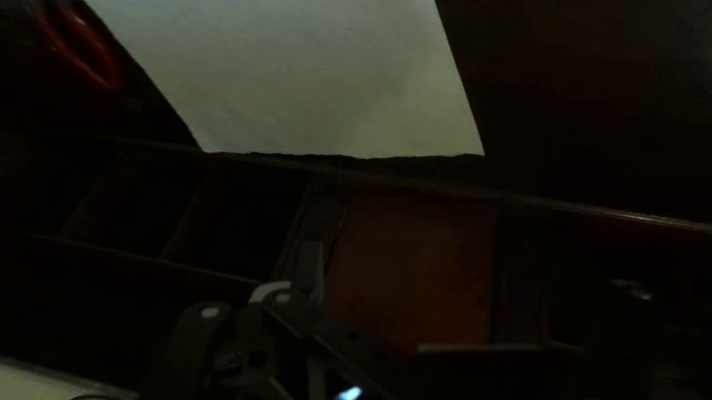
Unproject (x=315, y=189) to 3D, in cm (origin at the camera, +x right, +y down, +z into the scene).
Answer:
(-4.6, -1.4, 43.2)

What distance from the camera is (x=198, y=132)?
432mm

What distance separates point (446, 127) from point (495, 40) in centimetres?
8.8

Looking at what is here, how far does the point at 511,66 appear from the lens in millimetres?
285

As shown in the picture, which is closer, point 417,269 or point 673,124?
point 673,124

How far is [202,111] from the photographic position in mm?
404

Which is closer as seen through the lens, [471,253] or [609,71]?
[609,71]

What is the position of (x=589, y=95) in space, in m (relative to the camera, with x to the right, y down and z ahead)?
(0.164, -0.076, 0.289)

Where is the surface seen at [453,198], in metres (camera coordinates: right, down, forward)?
(0.097, -0.004, 0.416)

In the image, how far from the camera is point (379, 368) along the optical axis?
8.0cm

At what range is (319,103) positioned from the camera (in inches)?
14.04

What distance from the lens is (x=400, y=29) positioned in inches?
11.03

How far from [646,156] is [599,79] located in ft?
0.30

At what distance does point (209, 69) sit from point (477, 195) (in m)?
0.28

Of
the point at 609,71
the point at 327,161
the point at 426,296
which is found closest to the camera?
the point at 609,71

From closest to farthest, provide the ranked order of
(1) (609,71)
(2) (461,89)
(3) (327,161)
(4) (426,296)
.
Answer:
(1) (609,71) < (2) (461,89) < (4) (426,296) < (3) (327,161)

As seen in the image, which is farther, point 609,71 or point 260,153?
point 260,153

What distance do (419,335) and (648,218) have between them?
0.780ft

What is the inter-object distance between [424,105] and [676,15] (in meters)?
0.16

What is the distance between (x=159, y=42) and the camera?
343 millimetres

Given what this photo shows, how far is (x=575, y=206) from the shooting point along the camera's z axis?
387 mm

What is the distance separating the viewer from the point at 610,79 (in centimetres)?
27.5

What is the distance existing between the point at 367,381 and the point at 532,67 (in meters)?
0.27
